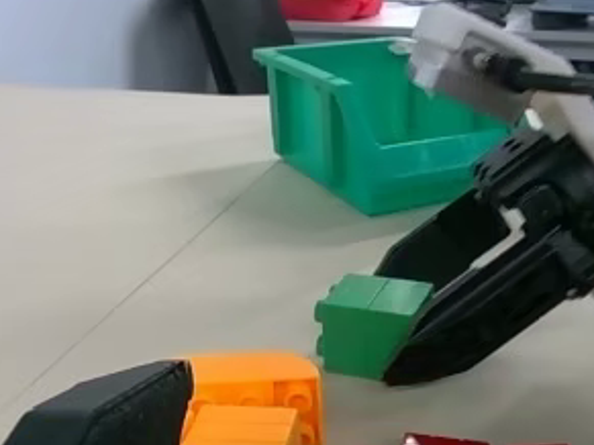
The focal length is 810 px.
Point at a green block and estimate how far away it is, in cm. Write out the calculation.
Pixel: (370, 315)
Opposite edges: (362, 377), (376, 278)
Size in the image = √((376 - 362)² + (377 - 278)²) = 100 px
Real size ≈ 3.8 cm
Depth = focal length · real size / size in the image = 810 · 3.8 / 100 = 30.8 cm
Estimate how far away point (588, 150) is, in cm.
25.6
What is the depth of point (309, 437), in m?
0.261
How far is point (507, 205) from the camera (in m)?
0.280
